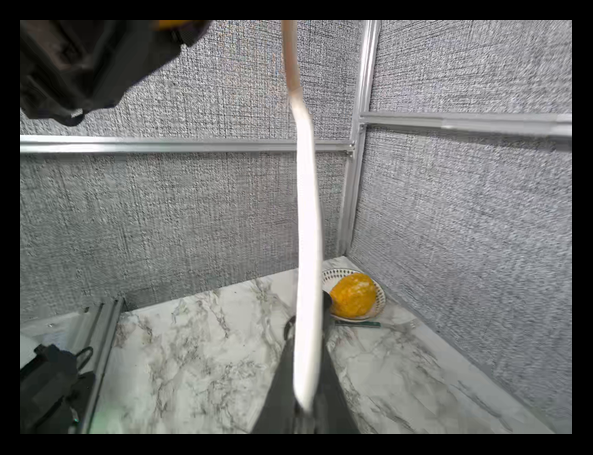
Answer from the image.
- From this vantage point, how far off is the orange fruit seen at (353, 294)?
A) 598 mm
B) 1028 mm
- A)
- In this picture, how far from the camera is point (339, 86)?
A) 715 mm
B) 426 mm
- A)
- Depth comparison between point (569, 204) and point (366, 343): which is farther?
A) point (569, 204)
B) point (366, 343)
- B)
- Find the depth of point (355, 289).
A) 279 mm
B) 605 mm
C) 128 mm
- B)
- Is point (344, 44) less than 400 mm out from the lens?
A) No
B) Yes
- A)
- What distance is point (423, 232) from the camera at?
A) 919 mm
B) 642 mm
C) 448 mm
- B)
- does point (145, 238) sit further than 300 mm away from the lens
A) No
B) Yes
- B)
